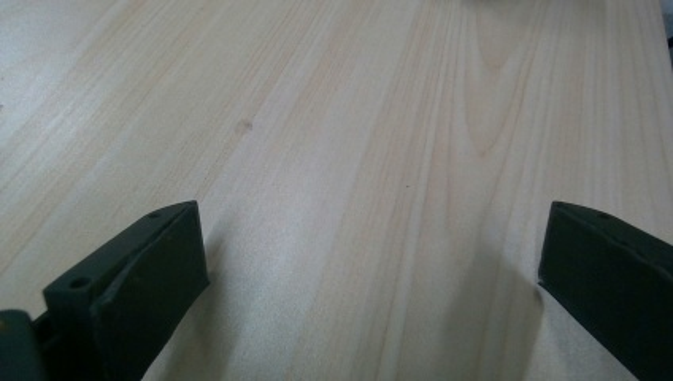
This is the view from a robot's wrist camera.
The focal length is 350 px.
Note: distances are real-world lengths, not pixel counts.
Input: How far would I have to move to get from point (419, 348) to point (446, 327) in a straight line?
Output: Approximately 0.4 inches
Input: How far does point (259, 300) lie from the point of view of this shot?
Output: Approximately 3.8 inches
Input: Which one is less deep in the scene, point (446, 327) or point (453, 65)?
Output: Point (446, 327)
